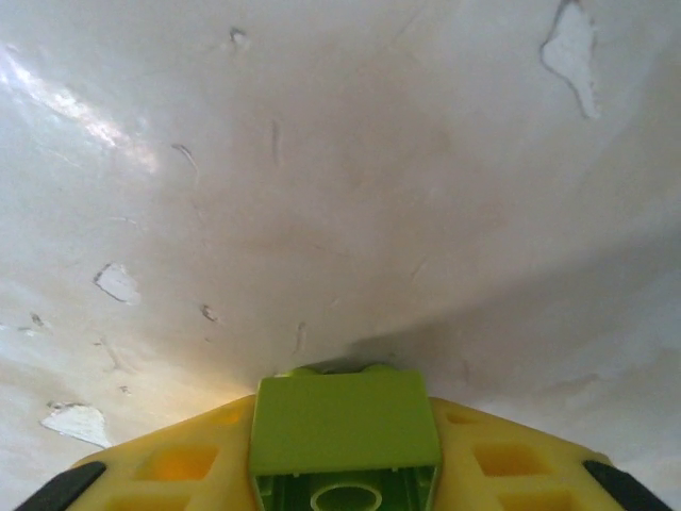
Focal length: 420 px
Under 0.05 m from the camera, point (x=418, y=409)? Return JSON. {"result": false}
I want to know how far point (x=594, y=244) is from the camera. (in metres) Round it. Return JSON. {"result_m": 0.07}
